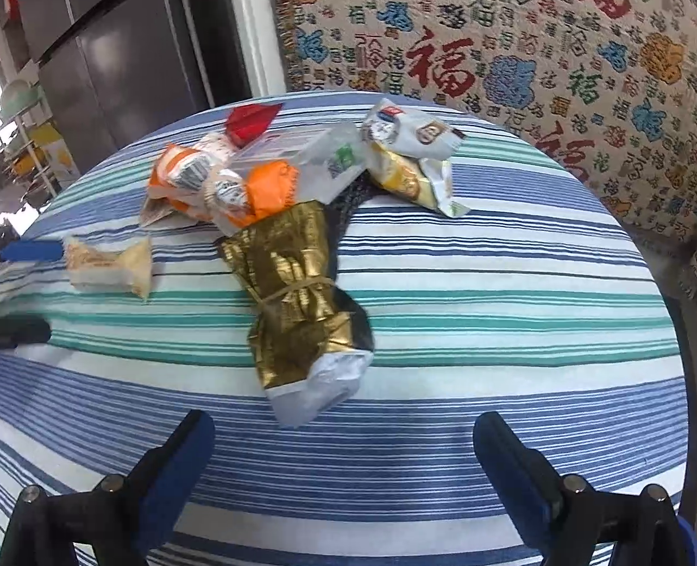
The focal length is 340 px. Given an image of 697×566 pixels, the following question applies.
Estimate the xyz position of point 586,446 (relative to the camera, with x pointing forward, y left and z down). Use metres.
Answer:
(0.120, -0.120, 0.077)

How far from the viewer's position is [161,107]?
57.4 cm

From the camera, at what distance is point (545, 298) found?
177 millimetres

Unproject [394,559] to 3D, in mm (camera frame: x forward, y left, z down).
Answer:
(100, -20, 111)

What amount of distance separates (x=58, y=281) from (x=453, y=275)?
308 mm

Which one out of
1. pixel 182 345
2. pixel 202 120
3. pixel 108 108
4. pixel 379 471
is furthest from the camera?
pixel 108 108

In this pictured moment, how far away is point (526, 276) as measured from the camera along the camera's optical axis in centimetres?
18.9

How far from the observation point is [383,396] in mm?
148

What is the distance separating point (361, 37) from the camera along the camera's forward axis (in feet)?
1.61

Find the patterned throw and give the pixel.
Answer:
(539, 49)

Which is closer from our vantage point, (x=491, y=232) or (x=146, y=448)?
(x=146, y=448)

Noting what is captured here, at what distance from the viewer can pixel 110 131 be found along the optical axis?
1.830ft

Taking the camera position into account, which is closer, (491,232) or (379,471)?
(379,471)

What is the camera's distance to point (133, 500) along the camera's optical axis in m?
0.06

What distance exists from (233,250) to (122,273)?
0.310 ft

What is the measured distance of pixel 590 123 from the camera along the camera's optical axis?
0.43 metres

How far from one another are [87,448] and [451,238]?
26.2 centimetres

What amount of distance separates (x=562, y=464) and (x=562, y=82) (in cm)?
58.6
